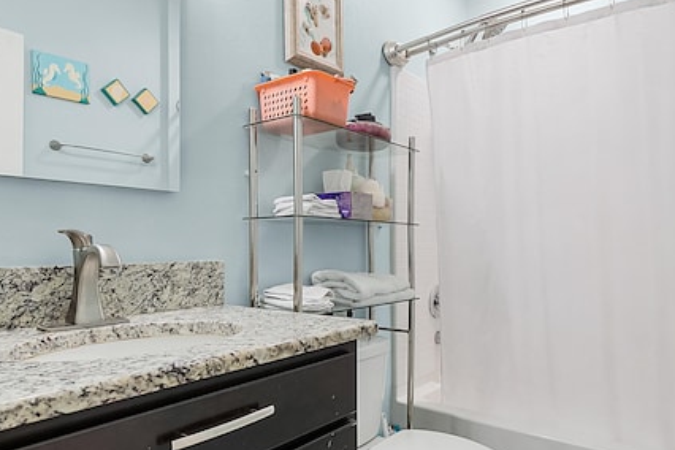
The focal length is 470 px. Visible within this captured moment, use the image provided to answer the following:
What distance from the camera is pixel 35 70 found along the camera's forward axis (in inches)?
45.5

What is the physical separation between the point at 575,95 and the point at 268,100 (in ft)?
3.58

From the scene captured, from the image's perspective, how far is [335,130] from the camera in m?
1.65

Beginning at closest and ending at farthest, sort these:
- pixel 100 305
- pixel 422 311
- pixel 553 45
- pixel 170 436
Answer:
pixel 170 436 < pixel 100 305 < pixel 553 45 < pixel 422 311

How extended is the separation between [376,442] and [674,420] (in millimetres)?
1010

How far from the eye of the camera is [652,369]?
1.48 m

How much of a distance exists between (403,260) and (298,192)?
33.2 inches

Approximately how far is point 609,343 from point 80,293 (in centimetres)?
161

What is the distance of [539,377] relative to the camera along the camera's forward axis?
1.72 metres

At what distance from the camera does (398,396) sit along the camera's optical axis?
2.08 metres

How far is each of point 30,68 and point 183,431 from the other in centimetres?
89

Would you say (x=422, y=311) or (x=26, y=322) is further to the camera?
(x=422, y=311)

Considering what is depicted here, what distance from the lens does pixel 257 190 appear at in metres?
1.59

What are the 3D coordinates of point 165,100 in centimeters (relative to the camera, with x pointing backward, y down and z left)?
(-137, -33, 46)

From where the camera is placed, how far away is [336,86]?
1.56 m

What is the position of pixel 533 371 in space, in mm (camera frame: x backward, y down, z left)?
(-1733, 571, -763)

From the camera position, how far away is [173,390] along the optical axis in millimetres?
716

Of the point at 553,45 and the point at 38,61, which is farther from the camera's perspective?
the point at 553,45

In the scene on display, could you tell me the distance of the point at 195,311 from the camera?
4.41 ft

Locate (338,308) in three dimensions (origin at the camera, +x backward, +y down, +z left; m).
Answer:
(-1.55, 0.28, -0.01)

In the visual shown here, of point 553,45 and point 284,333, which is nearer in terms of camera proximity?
point 284,333

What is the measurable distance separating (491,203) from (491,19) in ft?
2.36

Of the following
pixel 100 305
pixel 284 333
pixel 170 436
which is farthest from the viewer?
pixel 100 305
